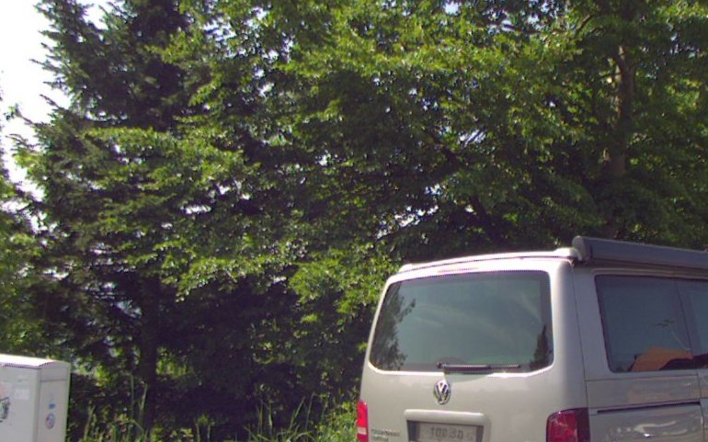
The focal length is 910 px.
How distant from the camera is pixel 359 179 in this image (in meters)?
11.9

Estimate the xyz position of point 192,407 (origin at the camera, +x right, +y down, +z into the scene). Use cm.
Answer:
(-236, 262, 1316)

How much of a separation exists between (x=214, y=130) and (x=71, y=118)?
278 centimetres

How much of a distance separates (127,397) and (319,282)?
5430 millimetres

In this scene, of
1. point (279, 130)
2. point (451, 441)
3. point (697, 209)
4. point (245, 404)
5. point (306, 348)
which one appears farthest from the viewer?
point (279, 130)

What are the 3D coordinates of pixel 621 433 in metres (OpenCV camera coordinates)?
(1.44, 1.11, 4.83)

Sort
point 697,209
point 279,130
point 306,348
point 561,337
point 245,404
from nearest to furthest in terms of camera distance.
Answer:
1. point 561,337
2. point 306,348
3. point 697,209
4. point 245,404
5. point 279,130

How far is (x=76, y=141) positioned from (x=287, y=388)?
419cm

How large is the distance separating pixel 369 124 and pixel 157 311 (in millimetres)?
5114

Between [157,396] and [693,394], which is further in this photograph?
[157,396]

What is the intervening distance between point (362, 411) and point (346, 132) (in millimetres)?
5074

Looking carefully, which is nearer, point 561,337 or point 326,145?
point 561,337

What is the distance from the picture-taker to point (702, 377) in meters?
5.50

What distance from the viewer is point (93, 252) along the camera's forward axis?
12.1 meters

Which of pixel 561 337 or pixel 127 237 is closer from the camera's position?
pixel 561 337

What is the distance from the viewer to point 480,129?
41.0 feet

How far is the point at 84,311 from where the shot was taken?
11.5 m

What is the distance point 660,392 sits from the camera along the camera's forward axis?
16.9 feet

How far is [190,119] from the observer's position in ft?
40.0

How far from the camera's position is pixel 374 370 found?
231 inches

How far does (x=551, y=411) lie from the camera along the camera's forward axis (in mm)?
4780

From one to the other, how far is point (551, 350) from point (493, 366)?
383mm

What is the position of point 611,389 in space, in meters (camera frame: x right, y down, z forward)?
(1.39, 0.87, 4.82)
